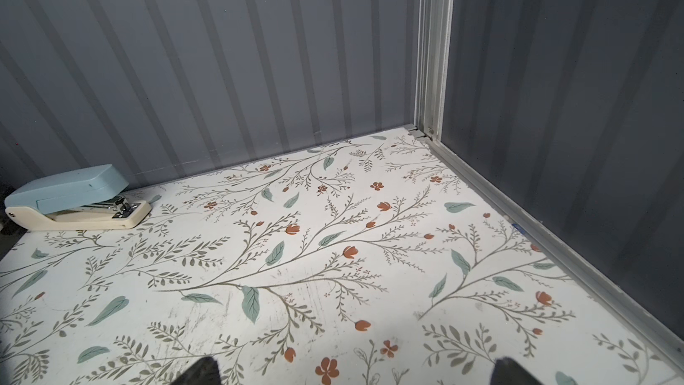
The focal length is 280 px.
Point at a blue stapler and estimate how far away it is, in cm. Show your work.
Location: (70, 200)
Edges: (76, 170), (78, 229)
Apparent size = √((78 - 76)² + (229 - 170)²) = 59 px
Physical size ≈ 7.0 cm
Distance = focal length · physical size / apparent size = 280 · 7.0 / 59 = 33.2 cm
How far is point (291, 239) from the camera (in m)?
0.301
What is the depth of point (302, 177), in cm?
38.9
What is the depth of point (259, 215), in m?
0.335
